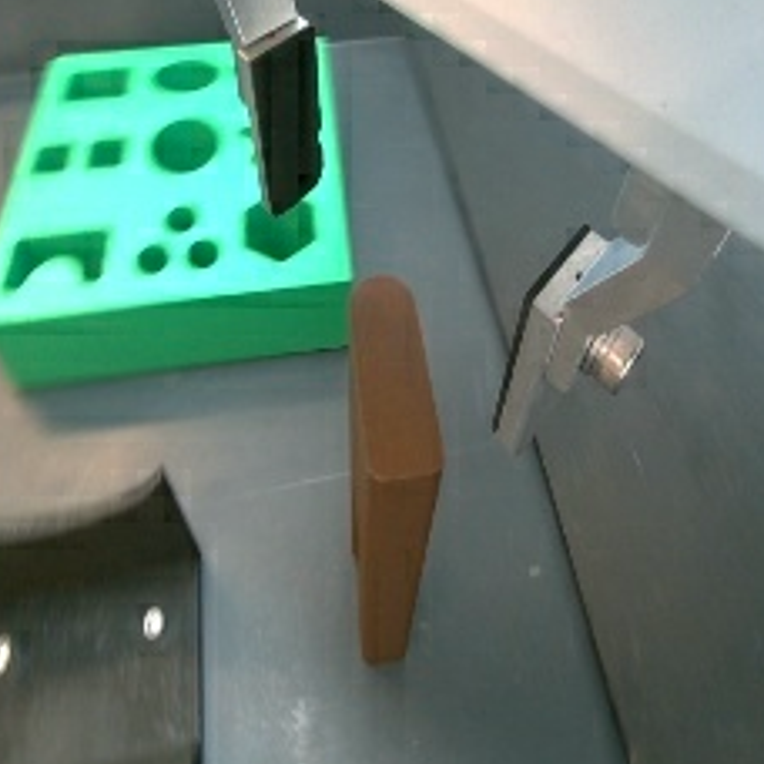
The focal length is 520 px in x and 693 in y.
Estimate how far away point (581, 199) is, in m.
0.342
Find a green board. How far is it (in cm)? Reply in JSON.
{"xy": [132, 236], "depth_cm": 34.3}
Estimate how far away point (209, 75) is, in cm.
44.5
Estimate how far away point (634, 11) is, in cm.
6.7
